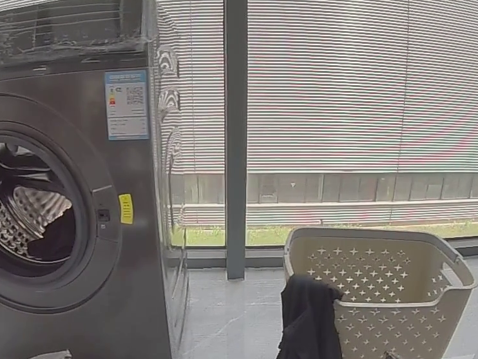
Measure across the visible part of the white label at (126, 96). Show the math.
Actual span ≈ 10.8 cm
Edge pixels: (125, 71), (128, 139)
Span in pixels = √((128 - 125)² + (139 - 71)²) = 68 px
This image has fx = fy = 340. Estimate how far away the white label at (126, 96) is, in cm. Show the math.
Depth = focal length · actual span / span in pixels = 340 · 10.8 / 68 = 54.0 cm
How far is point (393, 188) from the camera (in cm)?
126.2
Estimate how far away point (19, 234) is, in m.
0.729
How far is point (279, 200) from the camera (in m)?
1.270
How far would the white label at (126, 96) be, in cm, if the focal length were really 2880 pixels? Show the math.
Depth = focal length · actual span / span in pixels = 2880 · 10.8 / 68 = 457.4 cm
